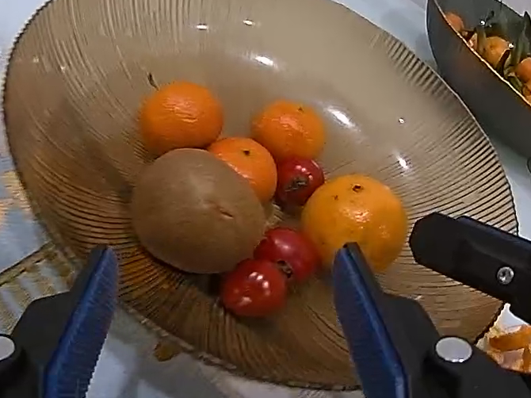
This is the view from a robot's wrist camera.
Input: Would the kiwi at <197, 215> fit inside a box that only just holds the red tomato at <254, 290>?
Output: No
Input: Could a hand that only just wraps around the kiwi manage to wrap around the red tomato at <254, 290>?
Output: Yes
